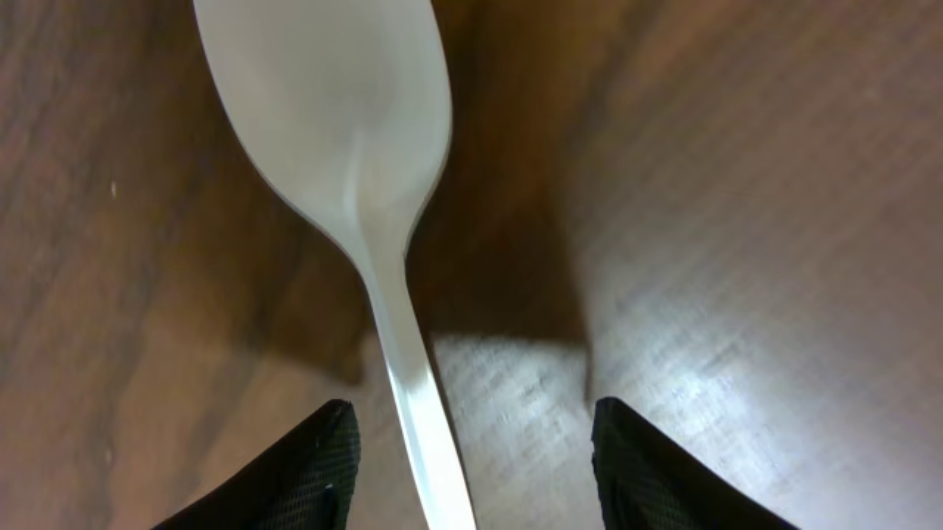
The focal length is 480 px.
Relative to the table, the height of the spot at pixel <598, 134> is 0.0 centimetres.
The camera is 9.0 centimetres above the table.
